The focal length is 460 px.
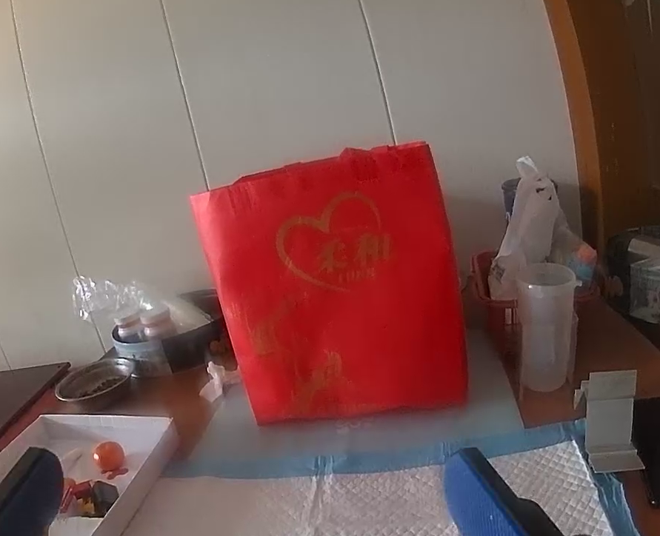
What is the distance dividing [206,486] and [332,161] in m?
0.366

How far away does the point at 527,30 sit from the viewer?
0.776 meters

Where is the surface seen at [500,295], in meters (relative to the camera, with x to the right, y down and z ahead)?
(0.227, 0.032, 0.574)

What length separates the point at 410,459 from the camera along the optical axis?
0.440 m

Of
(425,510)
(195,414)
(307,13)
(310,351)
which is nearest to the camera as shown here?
(425,510)

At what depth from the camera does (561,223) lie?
601 millimetres

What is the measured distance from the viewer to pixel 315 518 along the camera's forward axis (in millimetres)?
378

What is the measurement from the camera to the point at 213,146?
0.890 m

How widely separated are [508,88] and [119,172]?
0.838 metres

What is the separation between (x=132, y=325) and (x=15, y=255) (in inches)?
21.15

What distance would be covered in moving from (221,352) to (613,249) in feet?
2.350

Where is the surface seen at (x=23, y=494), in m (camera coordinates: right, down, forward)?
(-0.064, 0.048, 0.072)

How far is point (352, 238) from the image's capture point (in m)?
0.447

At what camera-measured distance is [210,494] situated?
429 millimetres

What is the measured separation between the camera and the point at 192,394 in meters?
0.648

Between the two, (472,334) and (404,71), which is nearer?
(472,334)

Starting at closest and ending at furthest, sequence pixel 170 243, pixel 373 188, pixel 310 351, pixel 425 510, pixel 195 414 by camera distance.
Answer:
1. pixel 425 510
2. pixel 373 188
3. pixel 310 351
4. pixel 195 414
5. pixel 170 243

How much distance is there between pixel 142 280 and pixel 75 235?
205 mm

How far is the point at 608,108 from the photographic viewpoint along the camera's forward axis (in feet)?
2.319

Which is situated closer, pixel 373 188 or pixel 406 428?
pixel 373 188

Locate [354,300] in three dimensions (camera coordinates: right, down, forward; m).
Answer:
(0.025, 0.032, 0.465)

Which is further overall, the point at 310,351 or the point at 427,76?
the point at 427,76

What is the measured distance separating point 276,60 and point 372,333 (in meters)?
0.615
